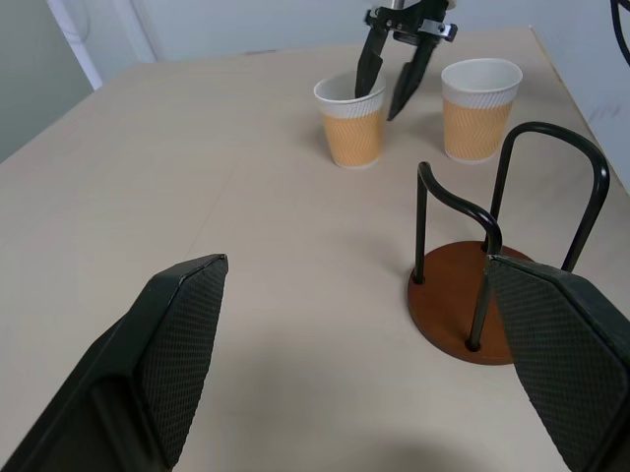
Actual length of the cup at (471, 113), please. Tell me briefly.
About 9.8 cm.

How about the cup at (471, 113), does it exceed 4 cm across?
yes

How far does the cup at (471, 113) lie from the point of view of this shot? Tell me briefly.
Depth: 35.8 cm.

